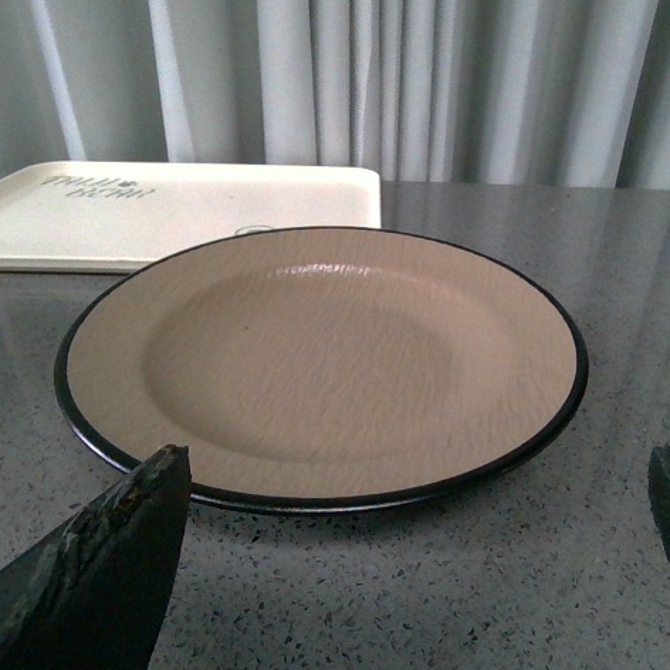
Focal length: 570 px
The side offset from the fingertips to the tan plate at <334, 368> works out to 21 millimeters to the left.
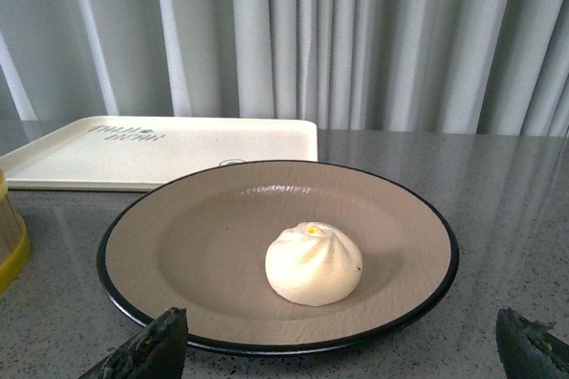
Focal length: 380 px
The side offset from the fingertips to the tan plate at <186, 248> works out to 89 millimeters to the left.
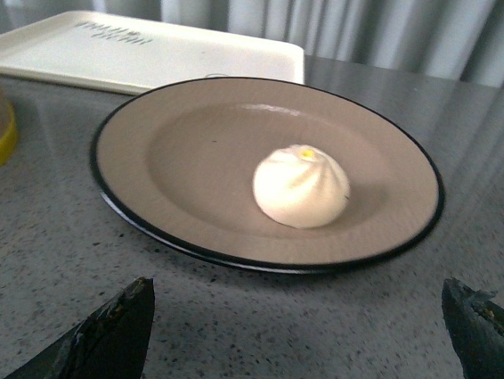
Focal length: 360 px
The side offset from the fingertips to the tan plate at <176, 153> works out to 68 millimeters to the left.
